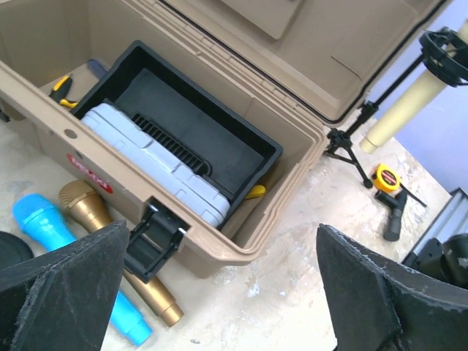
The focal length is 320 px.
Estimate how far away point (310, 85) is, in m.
0.45
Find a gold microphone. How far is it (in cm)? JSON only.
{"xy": [85, 208], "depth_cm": 41.2}
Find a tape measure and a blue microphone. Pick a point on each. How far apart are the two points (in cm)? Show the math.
Tape measure: at (386, 179), depth ≈ 66.9 cm
Blue microphone: at (39, 219), depth ≈ 38.3 cm
Difference in the image plane ≈ 56.1 cm
Depth difference = 66.9 − 38.3 = 28.6 cm
Straight-line distance = √(difference in the image plane² + depth difference²) = √(56.1² + 28.6²) = 63.0 cm
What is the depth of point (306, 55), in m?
0.43
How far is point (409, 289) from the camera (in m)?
0.07
